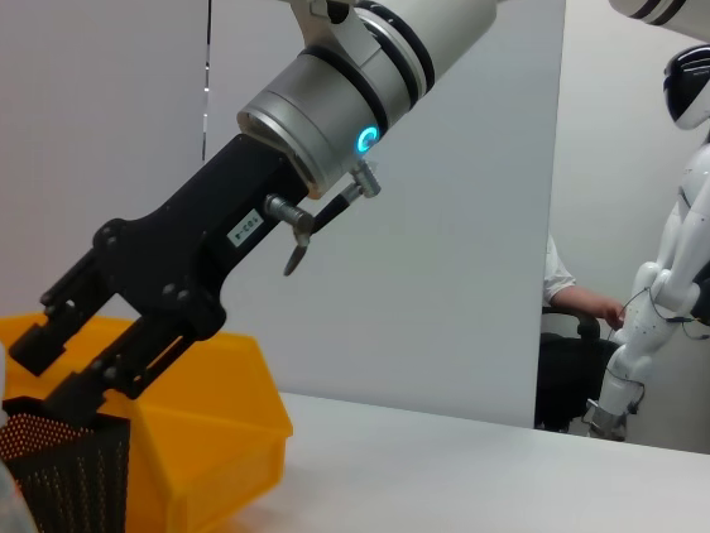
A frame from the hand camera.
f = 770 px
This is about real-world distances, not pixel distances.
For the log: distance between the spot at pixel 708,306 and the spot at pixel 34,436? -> ~184.5cm
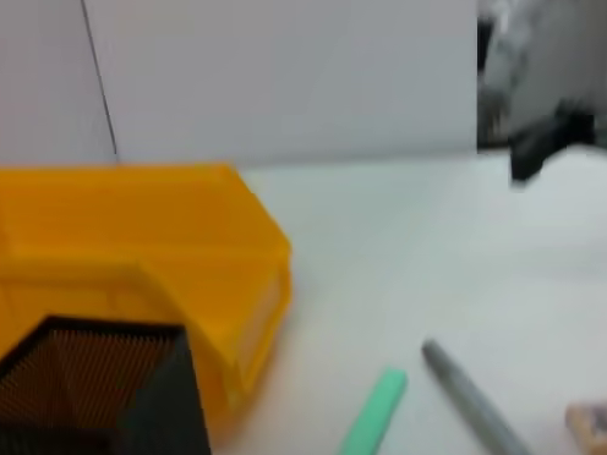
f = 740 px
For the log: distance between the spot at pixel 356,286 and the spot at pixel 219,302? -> ~15.1cm
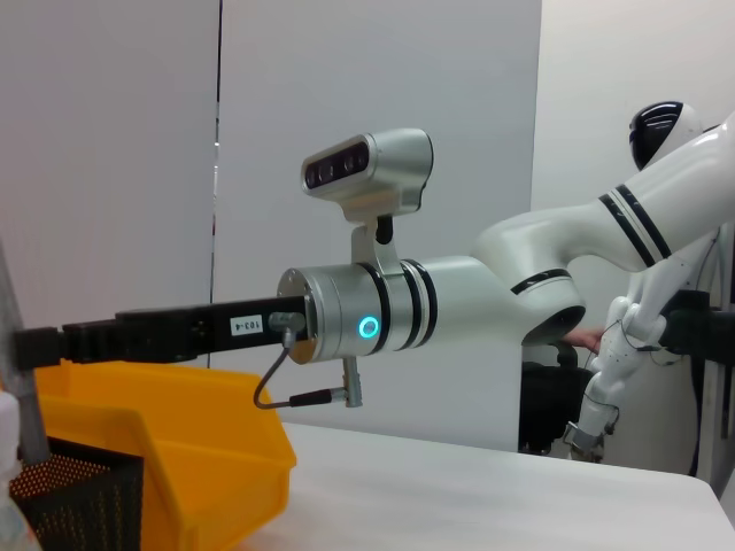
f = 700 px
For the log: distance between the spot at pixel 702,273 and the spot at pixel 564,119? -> ~68.2cm
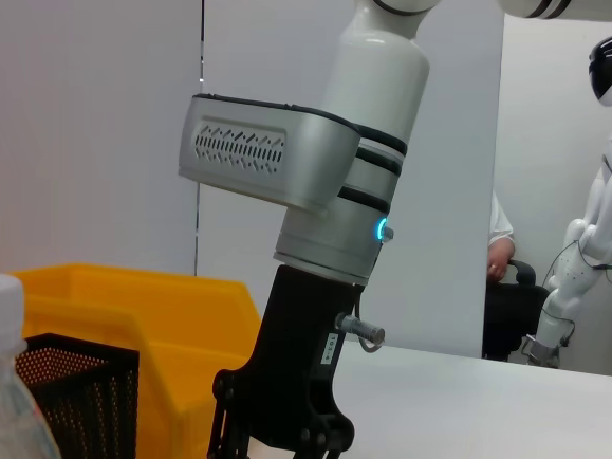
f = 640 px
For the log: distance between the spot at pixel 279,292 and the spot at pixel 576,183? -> ~217.4cm
